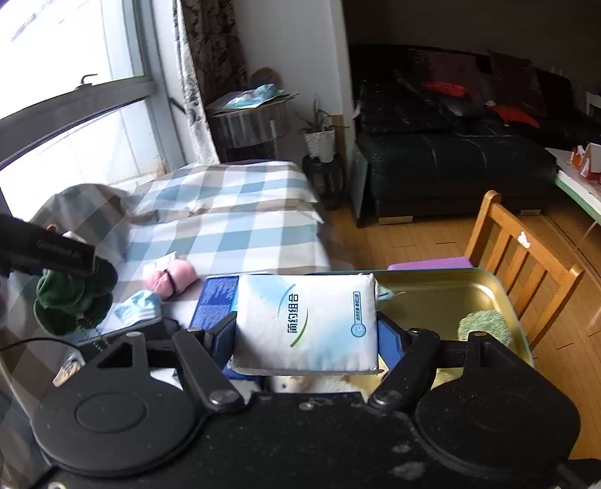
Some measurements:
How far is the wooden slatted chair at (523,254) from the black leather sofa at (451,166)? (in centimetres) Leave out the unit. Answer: 71.6
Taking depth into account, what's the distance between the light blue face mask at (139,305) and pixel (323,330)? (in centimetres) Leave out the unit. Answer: 35.2
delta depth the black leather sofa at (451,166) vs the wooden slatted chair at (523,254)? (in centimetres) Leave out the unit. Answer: 60.2
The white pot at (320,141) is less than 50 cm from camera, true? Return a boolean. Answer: False
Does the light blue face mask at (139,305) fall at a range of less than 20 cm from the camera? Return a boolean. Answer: False
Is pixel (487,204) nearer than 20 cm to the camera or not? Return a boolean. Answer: False
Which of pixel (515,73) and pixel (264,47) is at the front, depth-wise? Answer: pixel (264,47)
